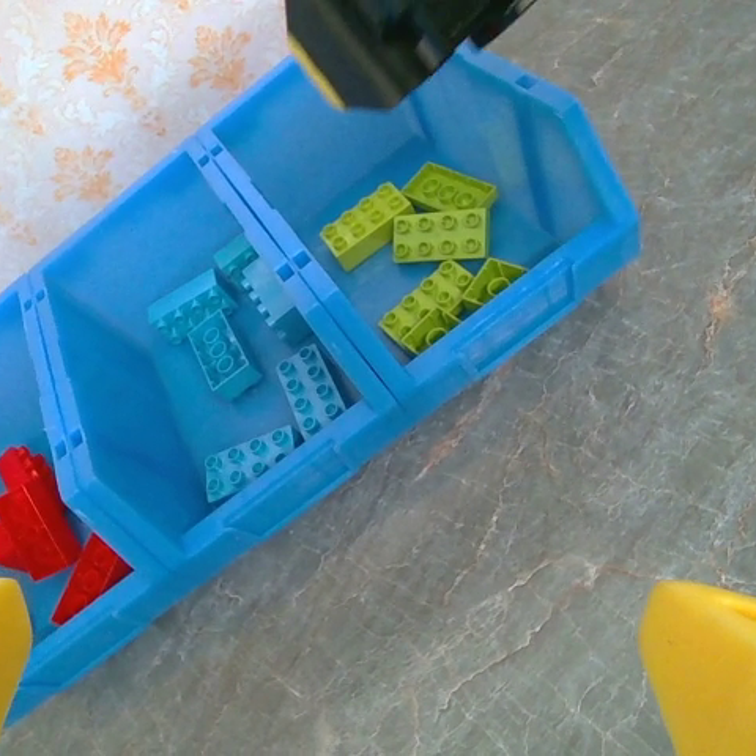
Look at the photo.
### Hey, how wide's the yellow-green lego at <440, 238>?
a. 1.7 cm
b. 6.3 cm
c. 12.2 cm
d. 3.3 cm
d. 3.3 cm

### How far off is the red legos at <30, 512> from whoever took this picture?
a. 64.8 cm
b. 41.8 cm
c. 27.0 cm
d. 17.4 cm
b. 41.8 cm

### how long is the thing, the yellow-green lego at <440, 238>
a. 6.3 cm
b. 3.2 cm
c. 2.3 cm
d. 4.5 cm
a. 6.3 cm

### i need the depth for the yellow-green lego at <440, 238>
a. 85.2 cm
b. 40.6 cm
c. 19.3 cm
b. 40.6 cm

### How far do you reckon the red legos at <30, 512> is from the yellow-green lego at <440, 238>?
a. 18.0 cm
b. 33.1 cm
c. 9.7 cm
b. 33.1 cm

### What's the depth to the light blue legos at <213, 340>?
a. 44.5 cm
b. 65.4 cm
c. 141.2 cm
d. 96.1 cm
a. 44.5 cm

